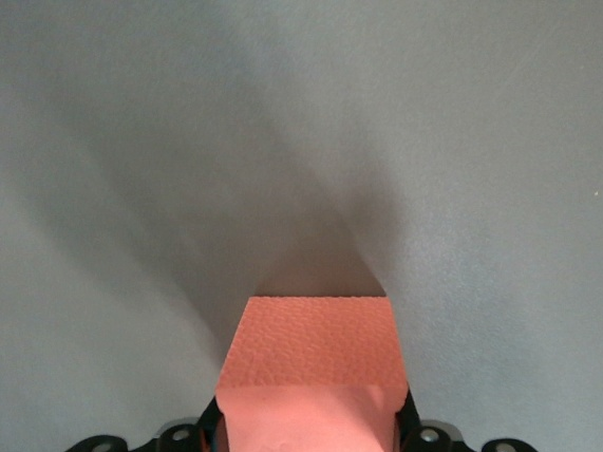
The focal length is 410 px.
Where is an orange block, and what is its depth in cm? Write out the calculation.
Location: (311, 390)
Edge pixels: (218, 401), (402, 401)
Size in the image = 402 - 218 = 184 px
Actual size ~ 5.7 cm
Depth = focal length * actual size / size in the image = 410 * 5.7 / 184 = 12.7 cm
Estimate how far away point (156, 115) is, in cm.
15.2
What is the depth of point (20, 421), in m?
0.198
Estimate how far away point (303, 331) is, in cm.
15.1
